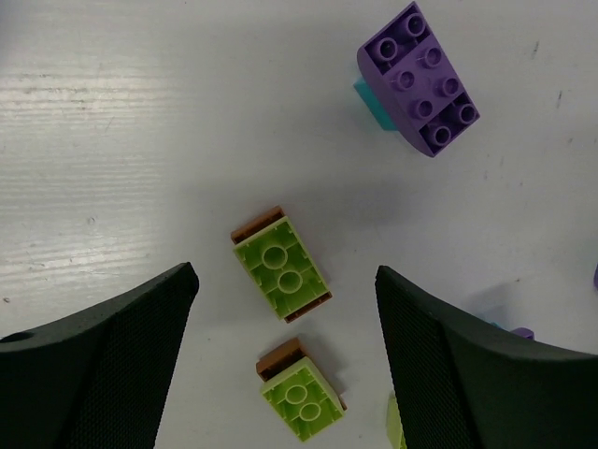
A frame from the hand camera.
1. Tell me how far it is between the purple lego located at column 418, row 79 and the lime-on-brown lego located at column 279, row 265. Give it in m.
around 0.109 metres
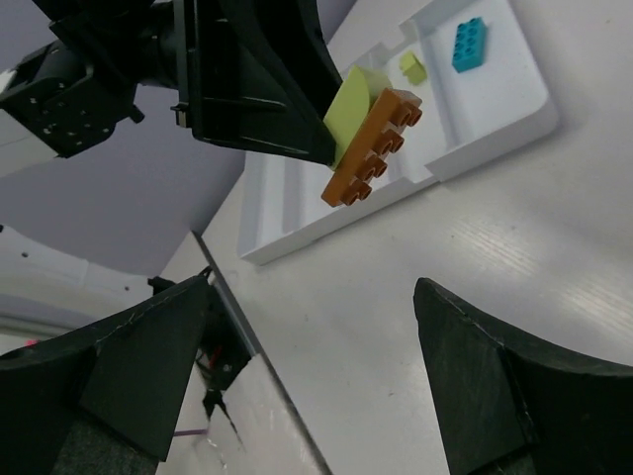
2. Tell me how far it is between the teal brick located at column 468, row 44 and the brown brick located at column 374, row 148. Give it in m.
around 0.391 metres
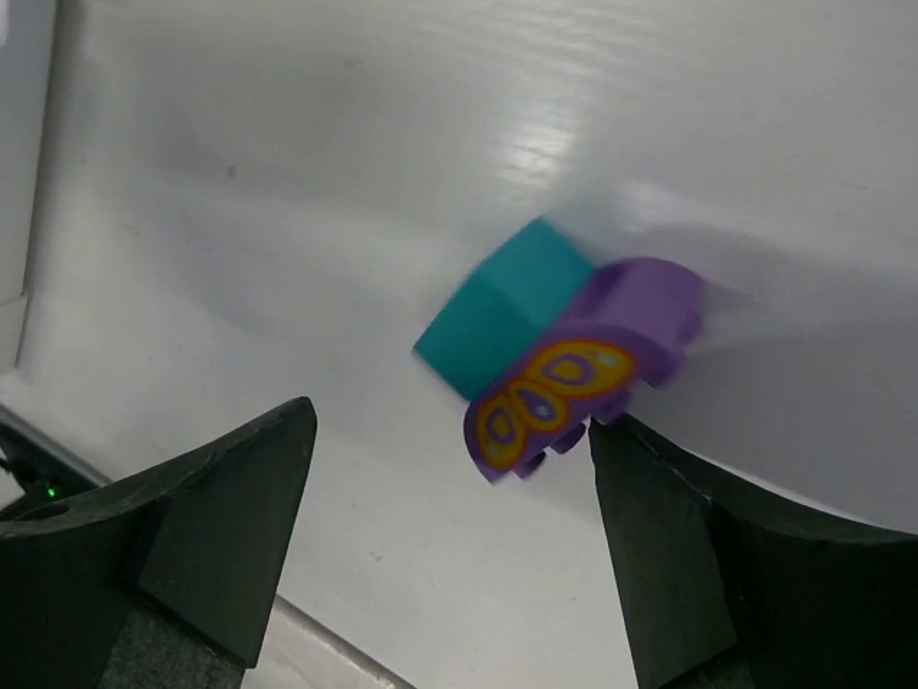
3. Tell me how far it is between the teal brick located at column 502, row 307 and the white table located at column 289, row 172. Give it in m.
around 0.086 metres
